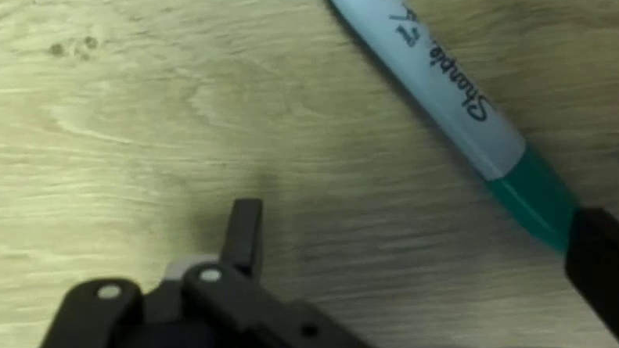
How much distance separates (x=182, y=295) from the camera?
0.368 feet

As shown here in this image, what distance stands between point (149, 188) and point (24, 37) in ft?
0.220

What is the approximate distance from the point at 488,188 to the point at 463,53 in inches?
1.90

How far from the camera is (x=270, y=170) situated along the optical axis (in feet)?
0.695

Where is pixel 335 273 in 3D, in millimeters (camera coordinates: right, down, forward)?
(10, 40, 232)

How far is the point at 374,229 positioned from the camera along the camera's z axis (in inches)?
8.78

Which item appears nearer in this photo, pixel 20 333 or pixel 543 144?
pixel 543 144

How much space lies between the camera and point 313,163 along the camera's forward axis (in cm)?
21.0

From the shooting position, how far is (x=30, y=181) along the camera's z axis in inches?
8.44

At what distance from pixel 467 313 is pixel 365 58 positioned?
11.8 centimetres

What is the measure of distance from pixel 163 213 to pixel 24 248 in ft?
0.196

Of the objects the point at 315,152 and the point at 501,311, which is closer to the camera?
the point at 315,152

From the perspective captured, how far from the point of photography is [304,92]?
19.8 cm

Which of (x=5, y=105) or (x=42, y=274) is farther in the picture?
(x=42, y=274)

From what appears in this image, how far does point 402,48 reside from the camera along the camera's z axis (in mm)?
175

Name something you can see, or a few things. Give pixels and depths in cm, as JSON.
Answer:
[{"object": "marker", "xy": [430, 76], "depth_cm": 17.8}]

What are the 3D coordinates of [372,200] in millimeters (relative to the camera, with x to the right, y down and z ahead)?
(24, 10, 217)

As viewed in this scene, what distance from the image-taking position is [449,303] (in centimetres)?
23.8
